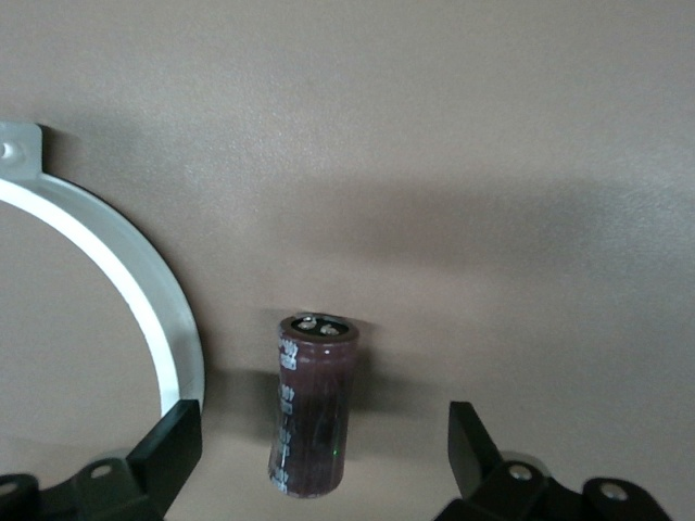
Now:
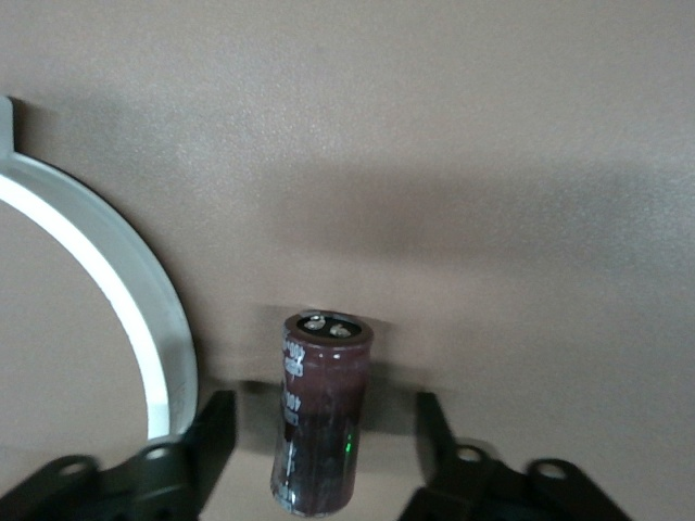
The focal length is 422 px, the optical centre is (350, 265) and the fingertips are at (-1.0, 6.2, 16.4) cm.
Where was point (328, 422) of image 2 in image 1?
[319, 411]
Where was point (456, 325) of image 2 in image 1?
[435, 324]
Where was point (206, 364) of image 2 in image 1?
[213, 361]
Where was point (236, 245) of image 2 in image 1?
[237, 255]
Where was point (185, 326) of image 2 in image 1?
[193, 327]
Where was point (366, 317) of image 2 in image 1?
[353, 318]
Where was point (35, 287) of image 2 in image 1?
[56, 292]
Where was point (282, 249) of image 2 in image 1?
[279, 258]
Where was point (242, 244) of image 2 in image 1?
[242, 254]
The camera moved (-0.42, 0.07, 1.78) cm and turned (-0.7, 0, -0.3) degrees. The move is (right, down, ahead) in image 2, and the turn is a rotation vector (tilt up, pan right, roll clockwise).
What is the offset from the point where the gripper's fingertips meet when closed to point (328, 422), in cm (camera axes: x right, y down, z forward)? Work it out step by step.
Same point in image 1: (319, 411)
Lens distortion: small
With the camera's turn undone = (319, 411) rotated by (0.7, 0, 0.3) degrees = (318, 405)
Shift in y = 405 − 422 = -17 px
Pixels from centre = 405 − 265 = 140 px
Depth = (focal length × move down − pixels from centre × move ahead) ÷ shift = (422 × 0.07 − 140 × 1.78) ÷ (-17) = (29.54 − 249.2) ÷ (-17) = -219.66 ÷ (-17) = 12.9 cm
Right of the camera = (x − centre x) × depth ÷ focal length = (328 − 350) × 12.9 ÷ 422 = -0.7 cm
Down from the camera = (y − centre y) × depth ÷ focal length = (422 − 265) × 12.9 ÷ 422 = 4.8 cm
From the fingertips = (right, down, depth) − fingertips = (-0.7, 4.8, 12.9) − (-1.0, 6.2, 16.4) = (0.3, -1.4, -3.5) cm
Between the fingers? maybe
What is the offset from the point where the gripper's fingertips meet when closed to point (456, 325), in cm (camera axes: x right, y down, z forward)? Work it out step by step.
Same point in image 1: (435, 324)
Lens distortion: small
With the camera's turn undone = (435, 324) rotated by (0.7, 0, 0.3) degrees = (435, 319)
Shift in x = 435 − 456 = -21 px
Pixels from centre = 435 − 350 = 85 px
Depth = (focal length × move right − pixels from centre × move ahead) ÷ shift = (422 × (-0.42) − 85 × 1.78) ÷ (-21) = (-177.24 − 151.3) ÷ (-21) = -328.54 ÷ (-21) = 15.6 cm
Right of the camera = (x − centre x) × depth ÷ focal length = (456 − 350) × 15.6 ÷ 422 = 3.9 cm
Down from the camera = (y − centre y) × depth ÷ focal length = (325 − 265) × 15.6 ÷ 422 = 2.2 cm
From the fingertips = (right, down, depth) − fingertips = (3.9, 2.2, 15.6) − (-1.0, 6.2, 16.4) = (4.9, -4.0, -0.8) cm
Between the fingers? no
